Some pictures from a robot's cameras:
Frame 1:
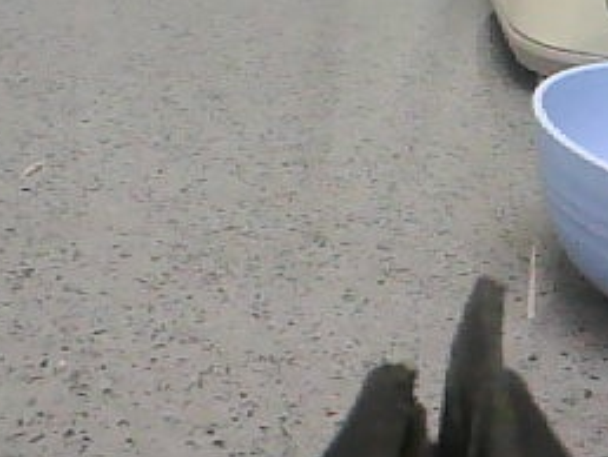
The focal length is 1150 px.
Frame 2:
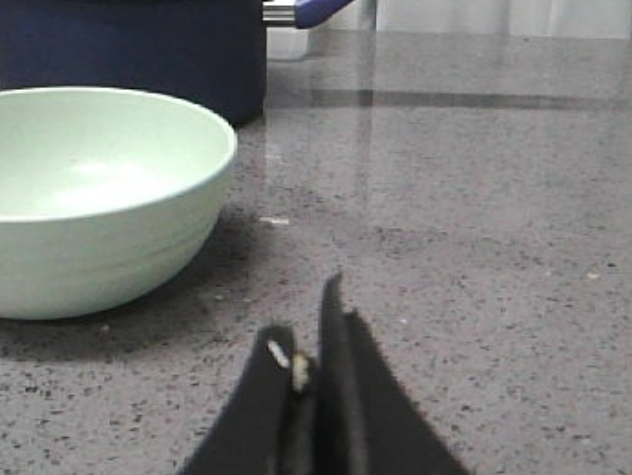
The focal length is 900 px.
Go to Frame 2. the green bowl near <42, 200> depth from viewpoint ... 38.5 centimetres
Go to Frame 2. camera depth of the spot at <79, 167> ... 39.1 centimetres
